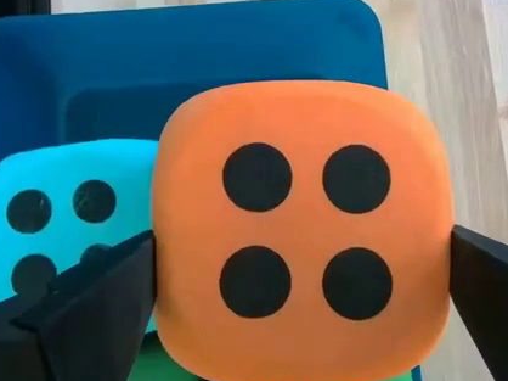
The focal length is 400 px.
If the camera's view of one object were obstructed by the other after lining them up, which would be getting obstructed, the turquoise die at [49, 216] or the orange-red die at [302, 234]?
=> the turquoise die
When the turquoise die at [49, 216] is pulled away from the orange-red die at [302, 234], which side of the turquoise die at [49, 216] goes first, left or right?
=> left
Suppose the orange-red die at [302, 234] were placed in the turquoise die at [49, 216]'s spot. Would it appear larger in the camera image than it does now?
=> no
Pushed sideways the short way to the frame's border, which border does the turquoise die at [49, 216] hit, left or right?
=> left
